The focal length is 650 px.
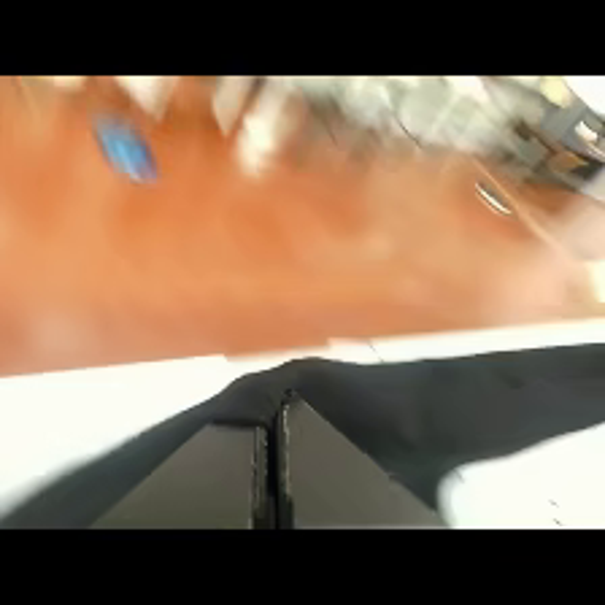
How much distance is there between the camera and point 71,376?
0.78 metres

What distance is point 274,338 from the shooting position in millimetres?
1018

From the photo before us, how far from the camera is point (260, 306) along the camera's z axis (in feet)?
3.50

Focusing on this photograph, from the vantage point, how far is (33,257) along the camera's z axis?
0.89 meters

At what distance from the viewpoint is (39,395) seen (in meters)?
0.74

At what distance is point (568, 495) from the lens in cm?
111.5
